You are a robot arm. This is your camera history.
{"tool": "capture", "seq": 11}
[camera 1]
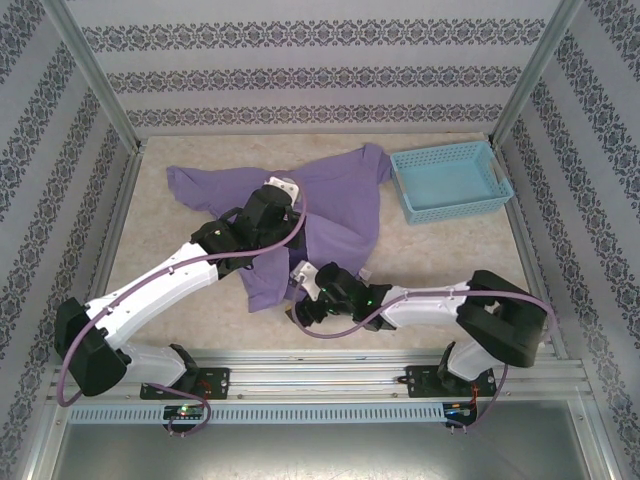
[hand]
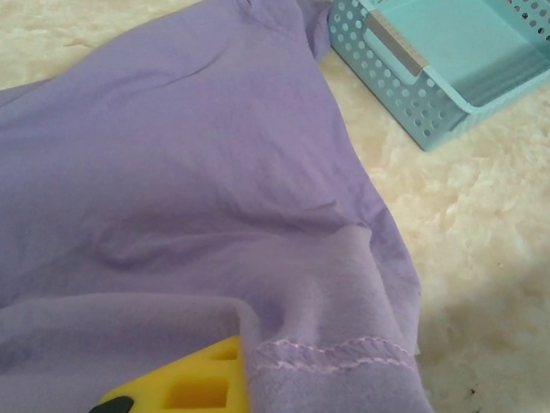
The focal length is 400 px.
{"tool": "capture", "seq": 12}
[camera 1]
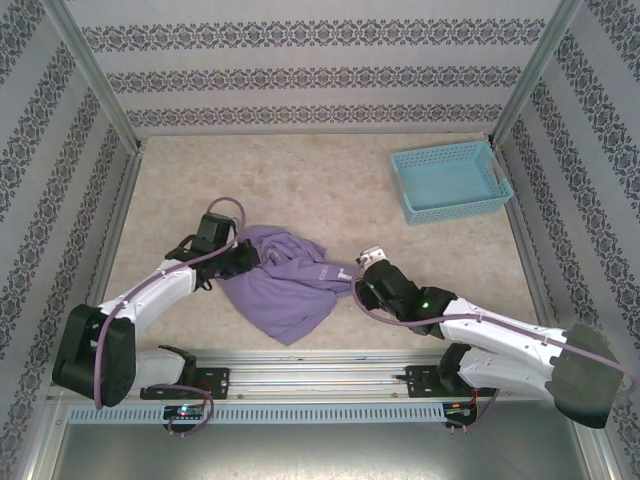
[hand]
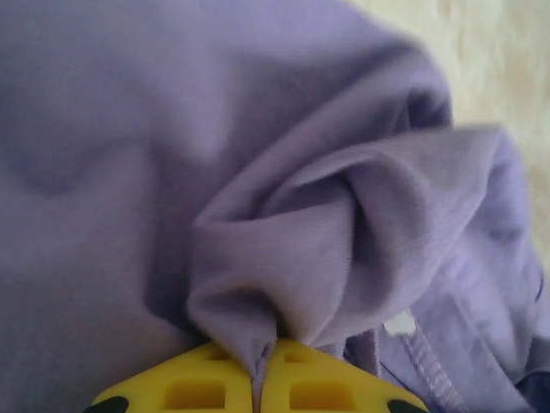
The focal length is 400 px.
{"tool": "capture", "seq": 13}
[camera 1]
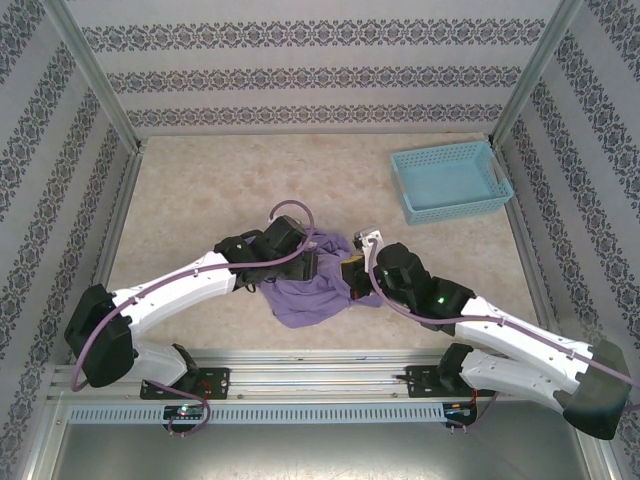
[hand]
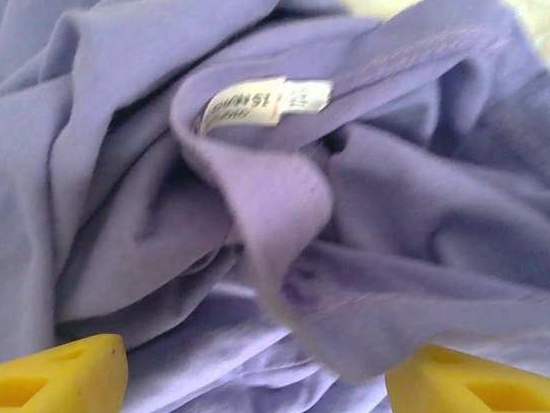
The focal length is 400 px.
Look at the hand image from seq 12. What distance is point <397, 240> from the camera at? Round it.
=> roughly 10 centimeters
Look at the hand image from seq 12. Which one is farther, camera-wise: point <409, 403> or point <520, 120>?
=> point <520, 120>
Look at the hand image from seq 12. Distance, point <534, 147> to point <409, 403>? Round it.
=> roughly 32 centimeters
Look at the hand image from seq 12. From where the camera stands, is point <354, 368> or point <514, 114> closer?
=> point <354, 368>
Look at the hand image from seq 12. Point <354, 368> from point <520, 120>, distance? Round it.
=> roughly 30 centimeters
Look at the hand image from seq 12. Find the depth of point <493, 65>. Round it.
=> roughly 28 centimeters
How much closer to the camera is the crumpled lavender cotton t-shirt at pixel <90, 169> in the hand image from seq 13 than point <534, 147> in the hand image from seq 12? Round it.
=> 21 centimeters
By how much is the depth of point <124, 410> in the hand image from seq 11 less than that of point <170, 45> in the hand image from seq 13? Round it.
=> 5 centimeters
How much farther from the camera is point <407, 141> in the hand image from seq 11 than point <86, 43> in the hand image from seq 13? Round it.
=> 33 centimeters
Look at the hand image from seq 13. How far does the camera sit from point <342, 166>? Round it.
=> roughly 12 centimeters
